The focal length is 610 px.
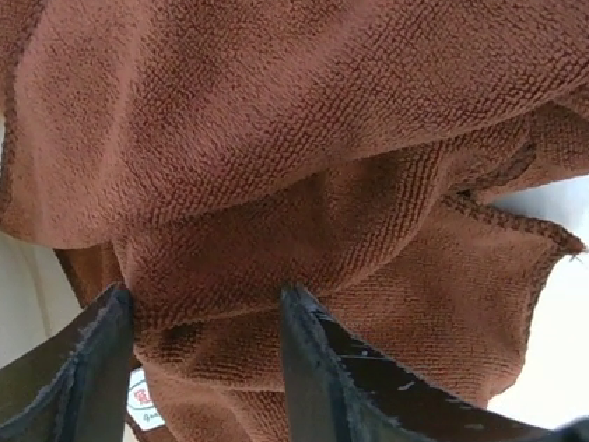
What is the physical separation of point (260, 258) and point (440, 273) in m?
0.063

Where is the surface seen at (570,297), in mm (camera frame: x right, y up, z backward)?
(88, -25, -209)

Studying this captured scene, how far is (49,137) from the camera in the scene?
14.8cm

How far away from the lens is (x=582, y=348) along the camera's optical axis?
0.210m

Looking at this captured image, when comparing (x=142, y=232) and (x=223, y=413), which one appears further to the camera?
(x=223, y=413)

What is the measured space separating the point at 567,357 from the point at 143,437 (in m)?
0.161

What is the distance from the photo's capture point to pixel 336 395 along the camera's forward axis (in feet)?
0.281

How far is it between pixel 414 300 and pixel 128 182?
0.092m

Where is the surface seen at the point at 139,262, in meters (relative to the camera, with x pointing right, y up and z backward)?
(-0.037, -0.010, -0.140)

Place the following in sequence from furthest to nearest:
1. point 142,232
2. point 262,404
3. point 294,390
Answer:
point 262,404
point 142,232
point 294,390

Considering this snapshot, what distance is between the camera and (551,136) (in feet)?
0.505

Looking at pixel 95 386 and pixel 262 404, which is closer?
pixel 95 386

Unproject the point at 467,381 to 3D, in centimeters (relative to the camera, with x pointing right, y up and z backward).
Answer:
(5.1, -4.8, -19.1)

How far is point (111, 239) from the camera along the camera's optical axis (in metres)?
0.143

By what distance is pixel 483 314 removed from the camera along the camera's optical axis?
19.2 centimetres

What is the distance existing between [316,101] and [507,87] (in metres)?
0.037

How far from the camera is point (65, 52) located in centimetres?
14.6

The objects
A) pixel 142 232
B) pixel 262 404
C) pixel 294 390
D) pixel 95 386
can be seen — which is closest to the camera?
pixel 95 386

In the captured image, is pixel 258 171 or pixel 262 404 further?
pixel 262 404

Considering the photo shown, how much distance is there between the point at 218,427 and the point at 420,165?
0.131m

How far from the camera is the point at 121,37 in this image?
0.449ft

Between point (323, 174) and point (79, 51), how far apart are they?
0.223 ft

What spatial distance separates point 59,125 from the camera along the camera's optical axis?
14.6 centimetres
